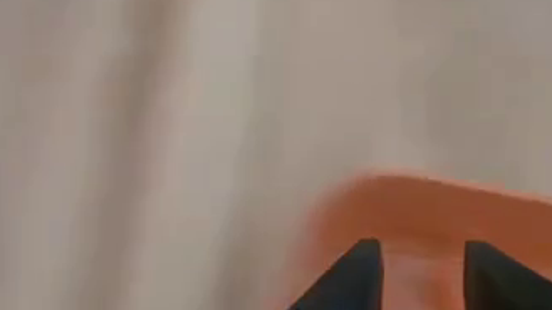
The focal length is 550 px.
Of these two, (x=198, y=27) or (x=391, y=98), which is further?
(x=198, y=27)

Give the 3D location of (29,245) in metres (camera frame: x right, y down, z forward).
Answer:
(-0.096, 0.036, 0.235)

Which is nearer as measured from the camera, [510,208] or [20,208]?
[510,208]

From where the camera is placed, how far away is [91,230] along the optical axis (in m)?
0.235

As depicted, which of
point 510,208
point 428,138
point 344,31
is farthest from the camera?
point 344,31

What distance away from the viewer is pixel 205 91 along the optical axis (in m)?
0.253

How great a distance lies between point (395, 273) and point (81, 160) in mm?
139

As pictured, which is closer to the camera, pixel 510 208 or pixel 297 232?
pixel 510 208

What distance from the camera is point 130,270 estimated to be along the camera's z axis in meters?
0.228

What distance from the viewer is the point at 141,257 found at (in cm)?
22.9

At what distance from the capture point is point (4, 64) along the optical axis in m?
0.266

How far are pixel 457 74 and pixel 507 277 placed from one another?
0.592 feet

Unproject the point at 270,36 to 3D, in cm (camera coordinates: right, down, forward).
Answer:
(-0.1, -5.5, 26.1)

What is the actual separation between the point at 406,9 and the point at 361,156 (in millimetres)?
80

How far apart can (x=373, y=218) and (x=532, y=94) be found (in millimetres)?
110

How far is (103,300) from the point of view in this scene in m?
0.224

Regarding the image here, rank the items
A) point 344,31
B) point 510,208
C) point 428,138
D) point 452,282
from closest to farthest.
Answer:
point 510,208 → point 452,282 → point 428,138 → point 344,31

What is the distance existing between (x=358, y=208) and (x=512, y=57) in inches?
5.01

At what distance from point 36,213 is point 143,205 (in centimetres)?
4.2

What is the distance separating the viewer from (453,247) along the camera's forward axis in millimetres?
208

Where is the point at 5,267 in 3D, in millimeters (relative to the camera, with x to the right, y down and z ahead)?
(-103, 44, 233)

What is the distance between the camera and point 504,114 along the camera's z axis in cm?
23.7

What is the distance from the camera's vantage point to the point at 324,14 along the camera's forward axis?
263 mm
